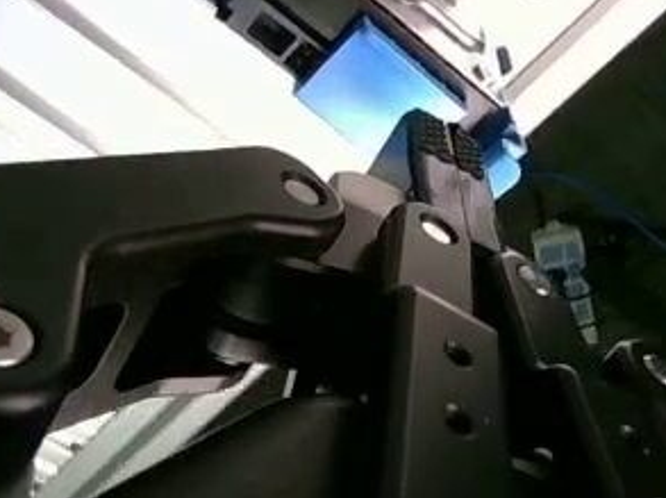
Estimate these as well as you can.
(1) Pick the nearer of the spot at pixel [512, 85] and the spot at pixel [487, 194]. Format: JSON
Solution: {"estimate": "spot at pixel [487, 194]"}
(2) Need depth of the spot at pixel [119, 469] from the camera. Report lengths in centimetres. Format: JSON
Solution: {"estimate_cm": 46.8}
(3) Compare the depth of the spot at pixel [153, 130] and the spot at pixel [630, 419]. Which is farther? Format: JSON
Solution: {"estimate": "spot at pixel [153, 130]"}
